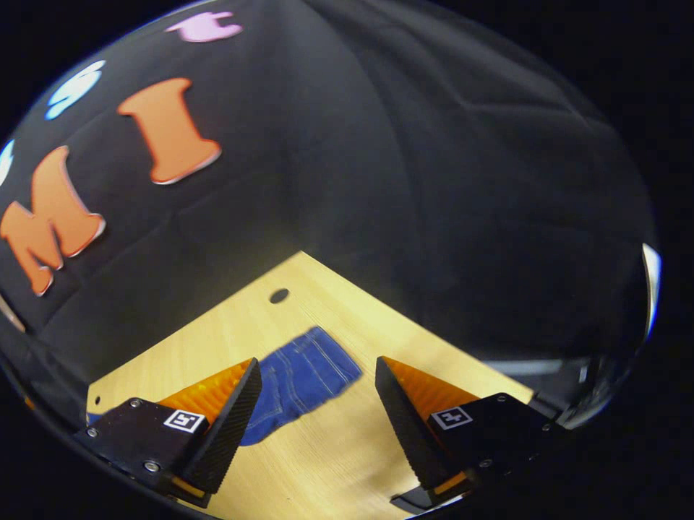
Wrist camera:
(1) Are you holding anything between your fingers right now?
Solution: No, nothing is gripped.
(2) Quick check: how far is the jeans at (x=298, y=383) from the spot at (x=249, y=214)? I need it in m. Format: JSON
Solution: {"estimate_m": 0.440}
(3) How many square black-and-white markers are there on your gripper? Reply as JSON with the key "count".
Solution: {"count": 2}
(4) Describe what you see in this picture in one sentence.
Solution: My two gripper fingers with orange inner pads reach over a light wooden tabletop with a piece of folded blue denim on it, in front of a black backdrop decorated with colourful letters.
